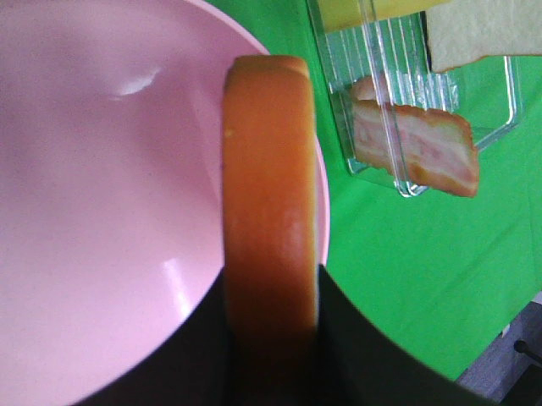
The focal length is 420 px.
Range to the surface at (278, 125)?
A. 7 centimeters
B. 3 centimeters
A
Give me the range from the camera to the surface at (150, 106).
A. 19 centimeters
B. 33 centimeters
C. 11 centimeters
D. 59 centimeters
A
Checking: how far is the surface at (35, 145) from the surface at (278, 125)?
A. 61 centimeters
B. 13 centimeters
C. 28 centimeters
B
